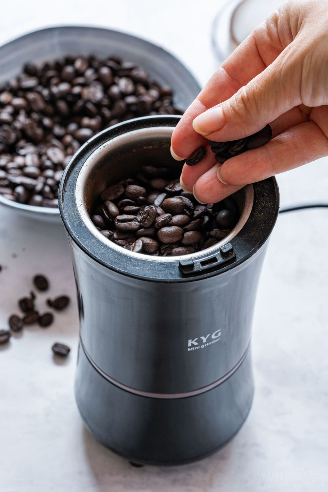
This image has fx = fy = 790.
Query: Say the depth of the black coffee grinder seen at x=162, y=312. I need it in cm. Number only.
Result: 33.8
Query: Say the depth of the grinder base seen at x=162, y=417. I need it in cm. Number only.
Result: 39.6
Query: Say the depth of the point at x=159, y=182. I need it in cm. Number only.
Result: 38.2
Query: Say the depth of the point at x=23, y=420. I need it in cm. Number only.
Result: 45.4
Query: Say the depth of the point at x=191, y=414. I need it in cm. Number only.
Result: 39.8
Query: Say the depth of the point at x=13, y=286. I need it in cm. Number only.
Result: 51.4
